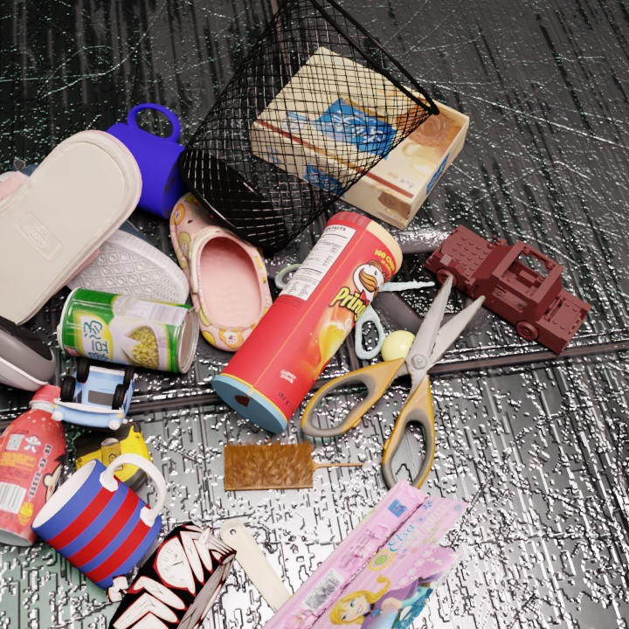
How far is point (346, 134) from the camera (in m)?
0.904
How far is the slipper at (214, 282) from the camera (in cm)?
82.0
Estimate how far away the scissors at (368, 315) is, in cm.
85.4
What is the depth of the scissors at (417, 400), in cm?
76.7
